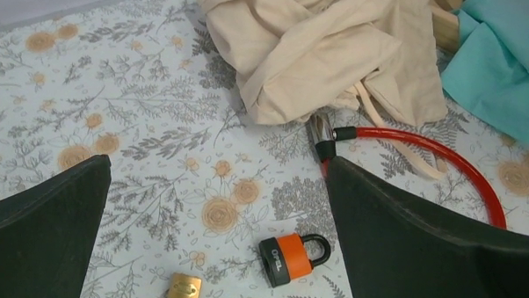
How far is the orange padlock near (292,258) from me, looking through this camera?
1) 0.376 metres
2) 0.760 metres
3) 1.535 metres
1
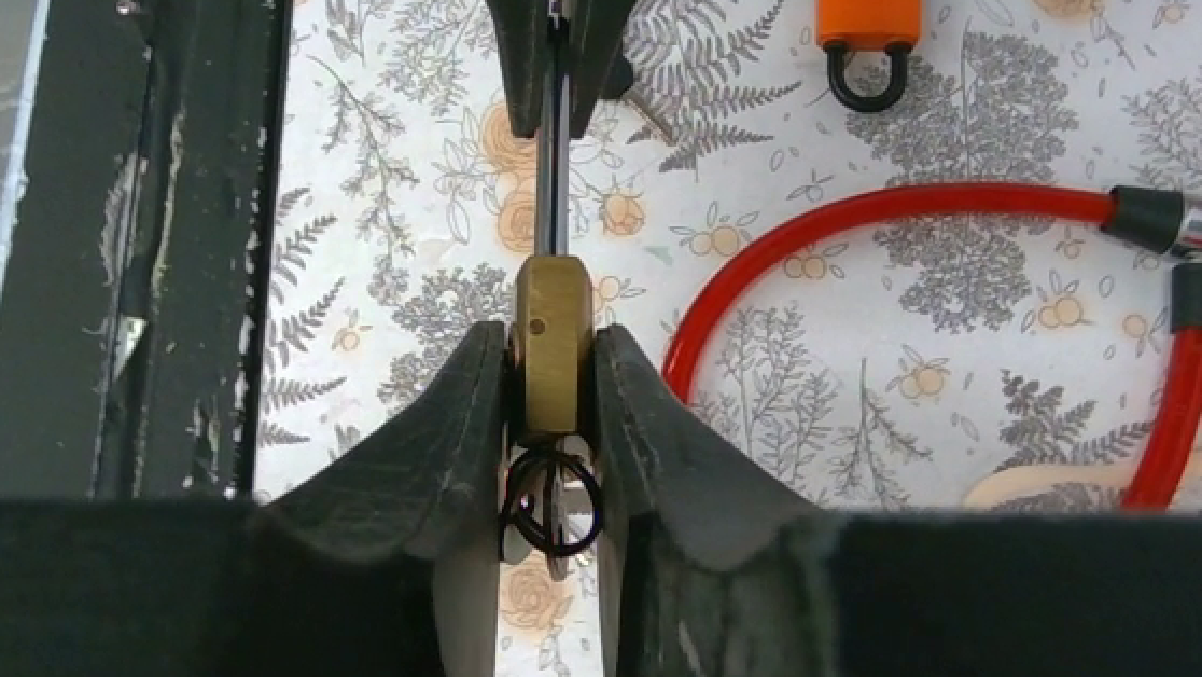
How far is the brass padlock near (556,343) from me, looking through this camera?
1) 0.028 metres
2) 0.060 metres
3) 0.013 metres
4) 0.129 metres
4
